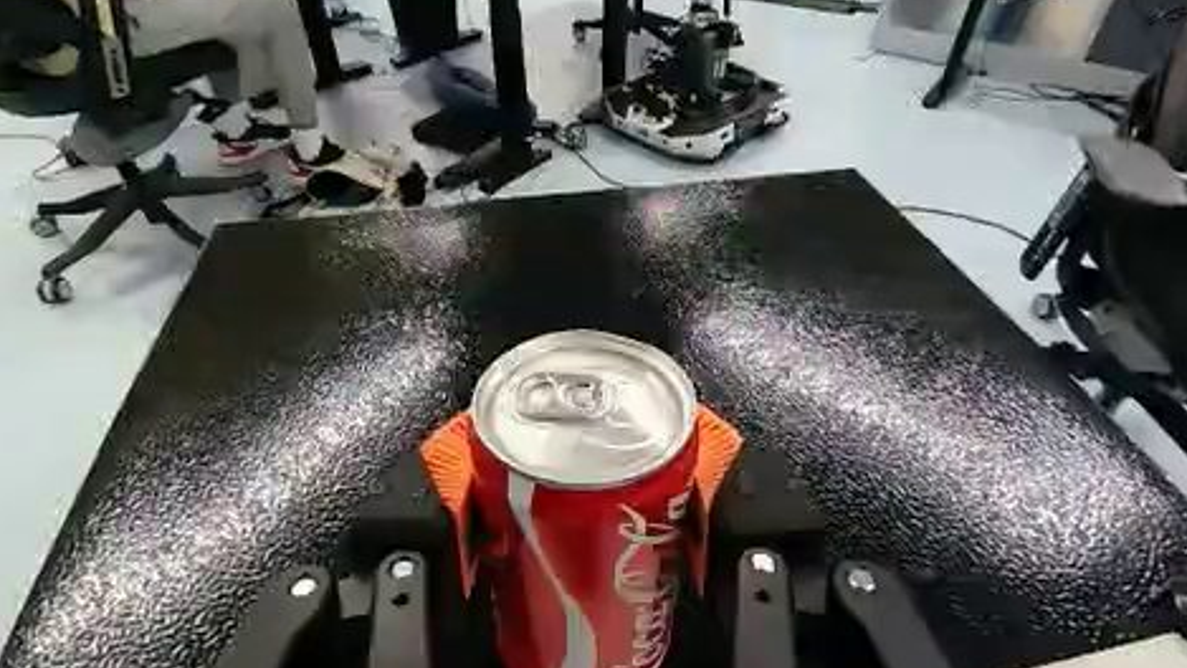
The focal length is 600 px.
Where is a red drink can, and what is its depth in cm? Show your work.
Position in the image: (590, 532)
Edges: (484, 522), (679, 522)
Span in the image = 679 - 484 = 195 px
True span ≈ 4.6 cm
Depth = focal length * true span / span in the image = 600 * 4.6 / 195 = 14.2 cm
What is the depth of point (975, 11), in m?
2.438
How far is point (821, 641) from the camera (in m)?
0.116
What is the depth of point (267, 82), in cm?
174.4
